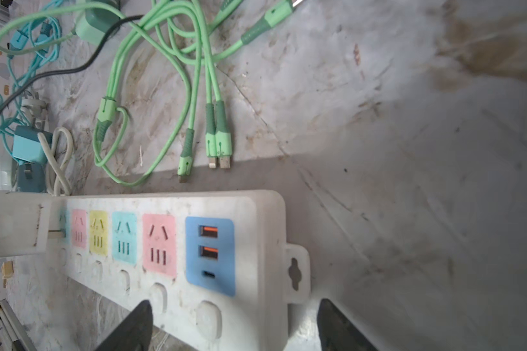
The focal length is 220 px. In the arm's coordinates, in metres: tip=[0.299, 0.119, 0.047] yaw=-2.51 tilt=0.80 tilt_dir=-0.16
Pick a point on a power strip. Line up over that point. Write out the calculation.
Power strip: at (198, 252)
Spot straight below the gripper: (236, 311)
Error right in the picture ~ -0.020 m
Error up in the picture ~ 0.022 m
Picture right, in the arm's axes = (cos(yaw), sin(yaw)) = (cos(-2.51), sin(-2.51)) = (-0.807, -0.590)
Picture up, in the arm's axes = (-sin(yaw), cos(yaw)) = (0.590, -0.807)
Move = error right * picture right + error up * picture up = -0.020 * (-0.807, -0.590) + 0.022 * (0.590, -0.807) = (0.029, -0.006) m
Goal = tip + move = (0.299, 0.119) + (0.029, -0.006) = (0.328, 0.113) m
Length of the move = sqrt(0.029**2 + (-0.006)**2) = 0.030 m
Lined up before moving (within 0.02 m)? 0.030 >= 0.02, so no
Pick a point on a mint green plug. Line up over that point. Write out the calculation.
Mint green plug: at (185, 165)
Spot straight below the gripper: (236, 311)
Error right in the picture ~ -0.062 m
Error up in the picture ~ 0.069 m
Picture right, in the arm's axes = (cos(yaw), sin(yaw)) = (cos(-2.51), sin(-2.51)) = (-0.807, -0.590)
Picture up, in the arm's axes = (-sin(yaw), cos(yaw)) = (0.590, -0.807)
Move = error right * picture right + error up * picture up = -0.062 * (-0.807, -0.590) + 0.069 * (0.590, -0.807) = (0.091, -0.019) m
Goal = tip + move = (0.299, 0.119) + (0.091, -0.019) = (0.390, 0.100) m
Length of the move = sqrt(0.091**2 + (-0.019)**2) = 0.093 m
Lined up before moving (within 0.02 m)? 0.093 >= 0.02, so no
